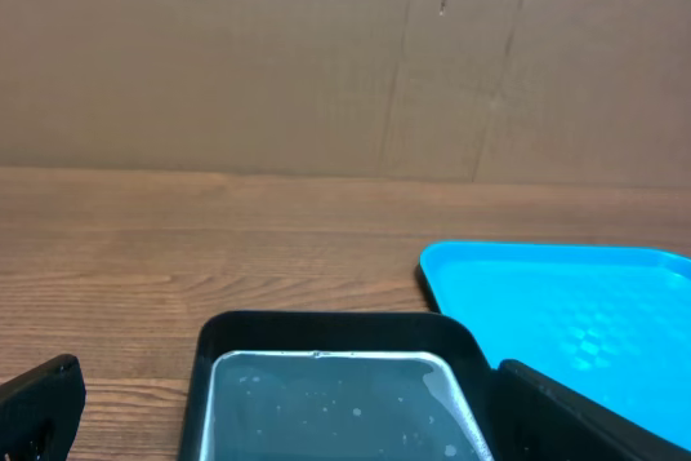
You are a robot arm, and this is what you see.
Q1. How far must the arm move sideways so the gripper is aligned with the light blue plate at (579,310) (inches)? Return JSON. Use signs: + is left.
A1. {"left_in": -10.4}

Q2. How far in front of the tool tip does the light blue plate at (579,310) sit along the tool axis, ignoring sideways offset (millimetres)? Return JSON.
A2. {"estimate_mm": 234}

